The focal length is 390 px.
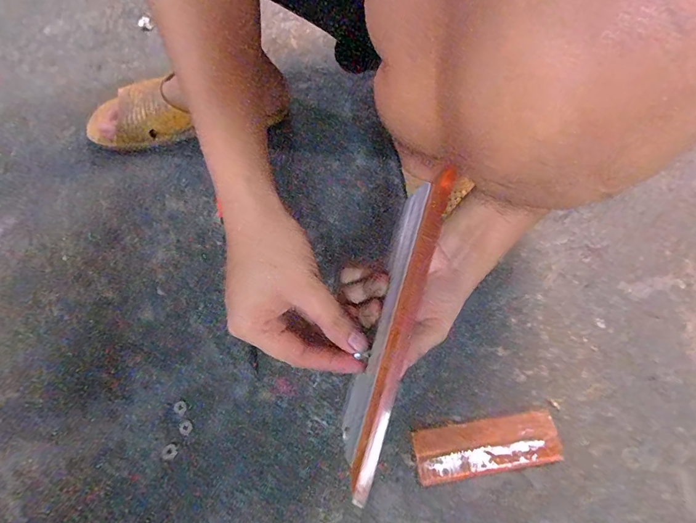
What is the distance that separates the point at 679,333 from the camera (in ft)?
1.48

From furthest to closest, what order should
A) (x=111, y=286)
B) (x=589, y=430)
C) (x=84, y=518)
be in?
(x=111, y=286), (x=589, y=430), (x=84, y=518)

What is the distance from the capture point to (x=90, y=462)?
36.5 centimetres

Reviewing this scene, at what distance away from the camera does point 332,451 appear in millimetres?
380

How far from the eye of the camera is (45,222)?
472 millimetres

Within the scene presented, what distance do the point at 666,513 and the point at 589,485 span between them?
0.247 feet

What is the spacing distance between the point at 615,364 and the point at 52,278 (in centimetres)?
63.9

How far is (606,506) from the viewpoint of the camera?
377mm

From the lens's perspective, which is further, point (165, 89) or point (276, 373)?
point (165, 89)

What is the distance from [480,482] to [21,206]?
60.4cm

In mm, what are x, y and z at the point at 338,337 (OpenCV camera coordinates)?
(-7, 53, 274)

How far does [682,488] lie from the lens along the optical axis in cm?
38.9

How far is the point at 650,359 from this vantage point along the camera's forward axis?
1.443ft

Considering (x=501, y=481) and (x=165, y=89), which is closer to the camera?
(x=501, y=481)

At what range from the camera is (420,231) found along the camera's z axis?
256 millimetres

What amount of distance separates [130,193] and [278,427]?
34.0 centimetres

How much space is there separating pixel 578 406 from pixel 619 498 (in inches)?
3.41

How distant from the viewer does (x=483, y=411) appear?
0.41m

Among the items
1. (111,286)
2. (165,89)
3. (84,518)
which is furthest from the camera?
(165,89)

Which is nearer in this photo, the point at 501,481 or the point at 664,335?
the point at 501,481

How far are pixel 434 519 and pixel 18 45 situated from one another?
0.84m

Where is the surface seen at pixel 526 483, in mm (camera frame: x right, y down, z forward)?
(171, 213, 375)

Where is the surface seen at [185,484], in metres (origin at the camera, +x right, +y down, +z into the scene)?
(-0.149, 0.204, 0.359)
